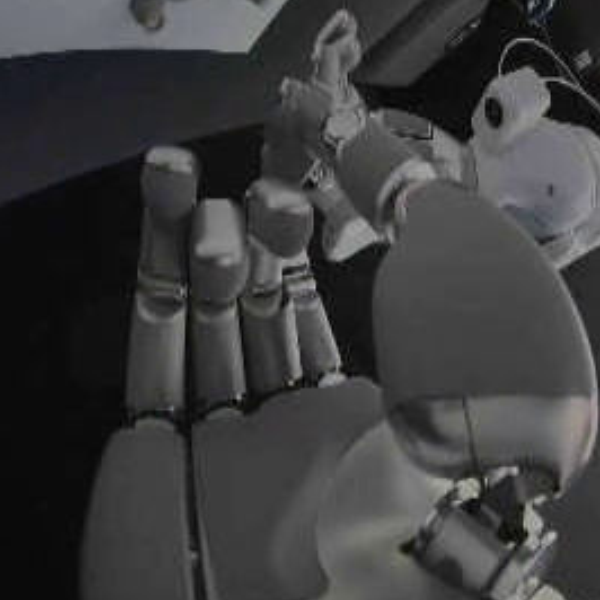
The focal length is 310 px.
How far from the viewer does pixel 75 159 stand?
24.6cm

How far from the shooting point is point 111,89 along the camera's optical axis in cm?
20.4

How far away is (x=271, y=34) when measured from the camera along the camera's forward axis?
0.988 ft

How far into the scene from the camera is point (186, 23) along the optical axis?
0.631 feet

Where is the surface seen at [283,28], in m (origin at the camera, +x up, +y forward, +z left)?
(0.259, 0.304, 0.028)

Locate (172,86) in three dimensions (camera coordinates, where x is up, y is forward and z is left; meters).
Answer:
(0.168, 0.269, 0.139)

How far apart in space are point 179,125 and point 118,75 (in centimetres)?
16.1

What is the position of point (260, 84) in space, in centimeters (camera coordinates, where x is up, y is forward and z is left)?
(26.3, 41.9, 6.8)

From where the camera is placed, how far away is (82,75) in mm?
167

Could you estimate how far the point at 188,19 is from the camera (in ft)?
0.623

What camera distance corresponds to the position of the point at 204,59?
263 mm

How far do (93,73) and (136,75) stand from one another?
0.151ft

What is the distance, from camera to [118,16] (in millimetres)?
143

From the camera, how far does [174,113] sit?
0.321m
